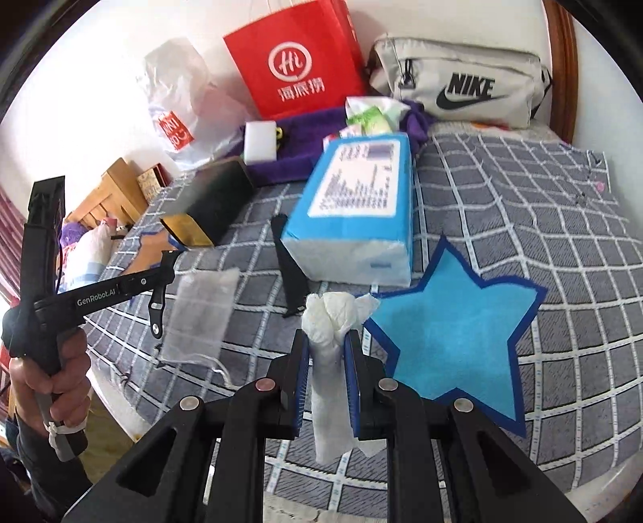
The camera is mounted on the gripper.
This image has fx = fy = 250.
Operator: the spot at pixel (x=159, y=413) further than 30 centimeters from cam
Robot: no
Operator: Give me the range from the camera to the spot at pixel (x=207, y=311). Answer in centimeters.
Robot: roughly 22.7 centimeters
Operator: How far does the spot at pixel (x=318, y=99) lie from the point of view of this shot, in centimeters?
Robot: roughly 39.8 centimeters
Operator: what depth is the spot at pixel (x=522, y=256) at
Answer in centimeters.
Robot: roughly 15.5 centimeters
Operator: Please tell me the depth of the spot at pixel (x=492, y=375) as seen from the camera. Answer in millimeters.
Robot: roughly 123 millimeters
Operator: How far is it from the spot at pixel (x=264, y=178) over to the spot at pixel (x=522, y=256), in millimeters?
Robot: roughly 326 millimeters
